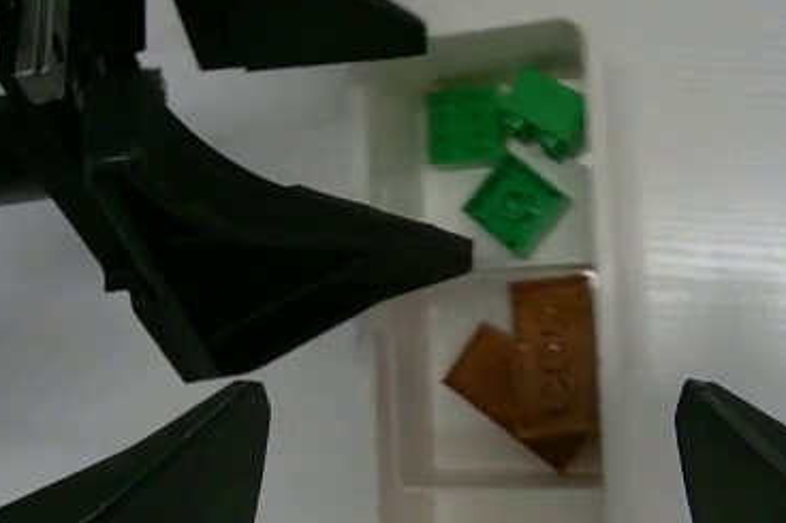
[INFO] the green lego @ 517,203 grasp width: 34 millimeters
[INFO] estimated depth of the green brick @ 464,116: 353 millimeters
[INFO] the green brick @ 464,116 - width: 31 millimeters
